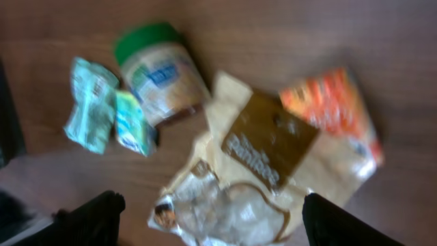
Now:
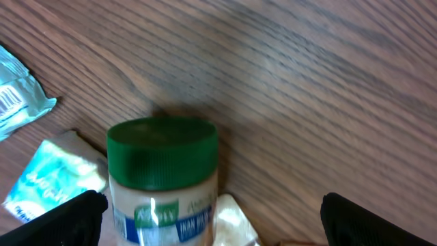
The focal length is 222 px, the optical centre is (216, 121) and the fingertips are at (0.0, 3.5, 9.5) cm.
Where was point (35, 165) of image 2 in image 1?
[118, 109]
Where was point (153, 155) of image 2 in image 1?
[122, 41]
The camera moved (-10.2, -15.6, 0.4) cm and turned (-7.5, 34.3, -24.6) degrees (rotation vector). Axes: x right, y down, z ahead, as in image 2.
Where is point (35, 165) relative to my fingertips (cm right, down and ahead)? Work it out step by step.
Match in image 1: (118, 109)
Lens distortion: small
With the camera's turn undone = (118, 109) rotated by (7.5, -34.3, 24.6) degrees = (-105, -53)
Parallax in y = -53 - 165 = -218 px
Pixels from centre = -53 - 121 = -174 px
Depth = (focal length * move down - pixels from centre * move ahead) / parallax = (222 * (-15.6) - (-174) * 0.4) / (-218) = (-3463.2 - (-69.6)) / (-218) = -3393.6 / (-218) = 15.6 cm
Right of the camera: about -12.9 cm
Down from the camera: about 3.1 cm
Offset = (right, down, depth) - fingertips = (-12.9, 3.1, 15.6) - (0.0, 3.5, 9.5) = (-12.9, -0.4, 6.1) cm
Between the fingers? no
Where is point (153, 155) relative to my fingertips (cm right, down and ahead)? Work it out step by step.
Match in image 1: (122, 41)
Lens distortion: small
With the camera's turn undone = (122, 41) rotated by (7.5, -34.3, 24.6) degrees = (-43, -153)
Parallax in y = -153 - 155 = -308 px
Pixels from centre = -153 - 121 = -274 px
Depth = (focal length * move down - pixels from centre * move ahead) / parallax = (222 * (-15.6) - (-274) * 0.4) / (-308) = (-3463.2 - (-109.6)) / (-308) = -3353.6 / (-308) = 10.9 cm
Right of the camera = (x - centre x) * depth / focal length = (153 - 216) * 10.9 / 222 = -3.1 cm
Down from the camera = (y - centre y) * depth / focal length = (155 - 121) * 10.9 / 222 = 1.7 cm
Offset = (right, down, depth) - fingertips = (-3.1, 1.7, 10.9) - (0.0, 3.5, 9.5) = (-3.1, -1.8, 1.4) cm
Between the fingers? no
